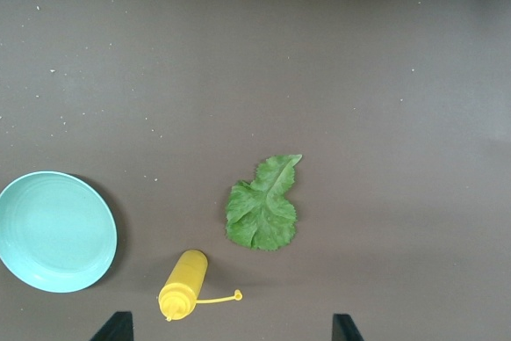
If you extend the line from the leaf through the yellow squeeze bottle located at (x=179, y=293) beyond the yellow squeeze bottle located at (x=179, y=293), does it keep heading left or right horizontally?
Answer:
left
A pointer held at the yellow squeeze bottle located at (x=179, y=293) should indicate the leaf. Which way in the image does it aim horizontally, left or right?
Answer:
right
